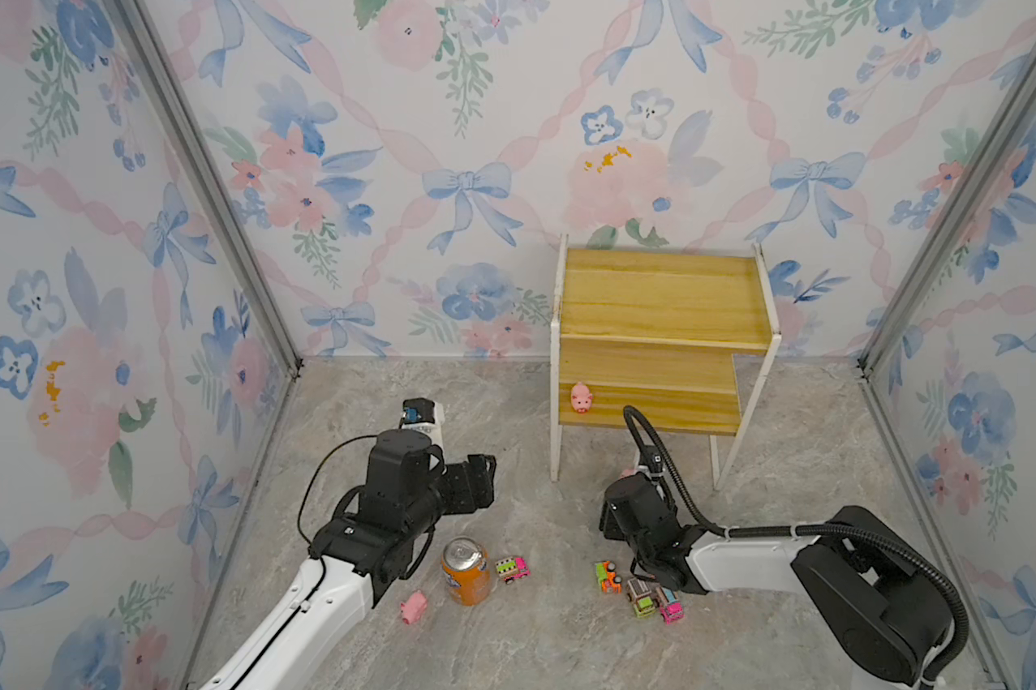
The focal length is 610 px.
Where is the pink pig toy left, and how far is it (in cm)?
(416, 604), 89.1 cm
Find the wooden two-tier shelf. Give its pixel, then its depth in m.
(650, 340), 0.798 m
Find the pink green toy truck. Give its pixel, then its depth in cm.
(514, 567), 91.8 cm
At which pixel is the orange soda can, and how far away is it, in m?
(465, 568), 0.834 m
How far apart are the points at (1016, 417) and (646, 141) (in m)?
0.69
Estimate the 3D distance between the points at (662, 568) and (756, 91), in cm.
69.0
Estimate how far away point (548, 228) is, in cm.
105.0
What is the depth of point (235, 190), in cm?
97.9
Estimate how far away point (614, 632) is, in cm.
89.0
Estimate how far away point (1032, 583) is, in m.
0.86
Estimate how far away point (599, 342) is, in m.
0.80
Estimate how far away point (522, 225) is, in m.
1.04
